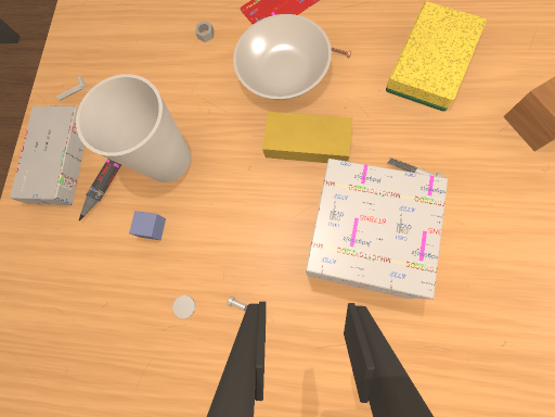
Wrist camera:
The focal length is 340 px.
[request] how far till the fingertips are even with the coin
Use cm.
[reply] approximately 18.0 centimetres
[request] image from the wrist: is it up or down to get on the bowl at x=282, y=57
[reply] up
[request] The gripper should point straight at the cup. How far must it move in each in-plane direction? Use cm.
[reply] left by 15.5 centimetres, up by 1.5 centimetres
[request] Say how the jaws should travel, in their own frame, to arrive at the block at x=307, y=137. Use cm.
[reply] right by 2.2 centimetres, up by 0.2 centimetres, forward by 25.5 centimetres
[request] Estimate how far the block at x=147, y=225 sits to the left or right of the gripper tips. Use cm.
[reply] left by 13.5 centimetres
[request] Would a 20 centimetres advance of the TCP along its approach vector fall short of the bowl? Return a boolean.
[reply] true
[request] How much space is there between your fingertips and the bolt at x=411, y=167? Use cm.
[reply] approximately 27.0 centimetres
[request] fingertips to the surface at x=514, y=386, forward component along the tool axis only? Use cm.
[reply] approximately 11.6 centimetres
